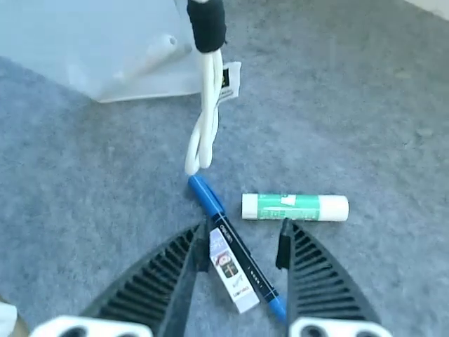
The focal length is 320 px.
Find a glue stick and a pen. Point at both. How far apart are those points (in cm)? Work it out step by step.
Glue stick: at (295, 207), depth: about 24.3 cm
Pen: at (235, 247), depth: about 23.8 cm
Difference across the image: about 5.5 cm
Depth difference = 24.3 - 23.8 = 0.5 cm
Straight-line distance = sqrt(difference across the image^2 + depth difference^2) = sqrt(5.5^2 + 0.5^2) = 5.5 cm
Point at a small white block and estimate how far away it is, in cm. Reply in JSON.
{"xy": [229, 272], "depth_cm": 22.3}
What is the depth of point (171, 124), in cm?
30.4
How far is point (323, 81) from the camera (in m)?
0.33
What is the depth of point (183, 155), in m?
0.29
